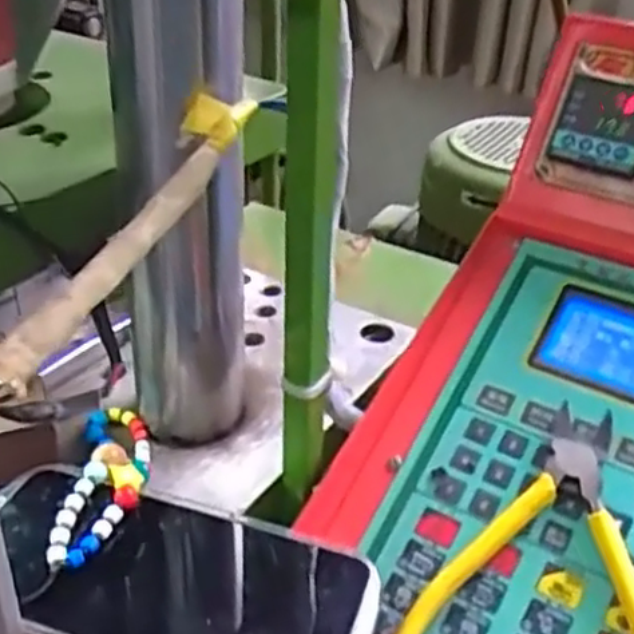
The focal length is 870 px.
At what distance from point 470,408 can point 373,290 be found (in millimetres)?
280

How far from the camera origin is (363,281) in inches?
27.39

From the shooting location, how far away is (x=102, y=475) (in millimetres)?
384

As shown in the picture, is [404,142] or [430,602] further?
[404,142]

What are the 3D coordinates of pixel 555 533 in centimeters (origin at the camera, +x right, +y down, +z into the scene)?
(10.6, 9.6, 38.7)

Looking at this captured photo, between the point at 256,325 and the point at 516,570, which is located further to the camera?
the point at 256,325

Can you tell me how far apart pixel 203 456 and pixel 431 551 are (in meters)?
0.117

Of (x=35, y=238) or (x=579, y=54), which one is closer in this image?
(x=35, y=238)

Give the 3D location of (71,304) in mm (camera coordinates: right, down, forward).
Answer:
(-80, -4, 282)

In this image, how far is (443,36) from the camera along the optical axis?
64.16 inches

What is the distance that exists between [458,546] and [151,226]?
20.2 centimetres

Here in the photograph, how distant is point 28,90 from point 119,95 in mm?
78

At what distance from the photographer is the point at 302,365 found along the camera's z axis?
377 mm

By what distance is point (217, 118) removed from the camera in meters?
0.330

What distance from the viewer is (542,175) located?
47.6 cm

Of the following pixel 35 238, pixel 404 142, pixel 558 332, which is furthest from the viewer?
pixel 404 142

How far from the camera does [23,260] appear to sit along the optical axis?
13.98 inches

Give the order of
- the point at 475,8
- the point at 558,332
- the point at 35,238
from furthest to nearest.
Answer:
the point at 475,8 > the point at 558,332 > the point at 35,238

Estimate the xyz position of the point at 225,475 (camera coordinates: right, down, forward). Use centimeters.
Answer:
(-4.3, 7.5, 41.4)

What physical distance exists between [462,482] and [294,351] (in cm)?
10.7

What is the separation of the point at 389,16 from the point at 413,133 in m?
0.266

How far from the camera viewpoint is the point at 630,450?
15.68 inches

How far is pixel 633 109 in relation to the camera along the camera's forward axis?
450 millimetres
